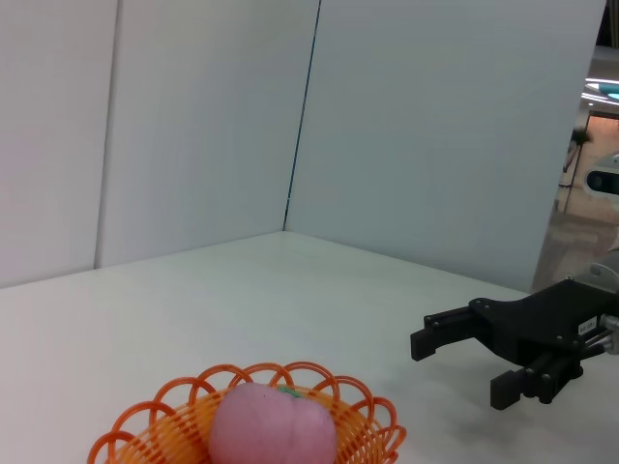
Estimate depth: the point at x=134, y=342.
45.8 cm
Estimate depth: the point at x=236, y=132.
80.2 cm
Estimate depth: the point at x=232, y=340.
49.4 cm
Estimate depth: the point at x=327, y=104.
95.2 cm
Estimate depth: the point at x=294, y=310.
60.0 cm
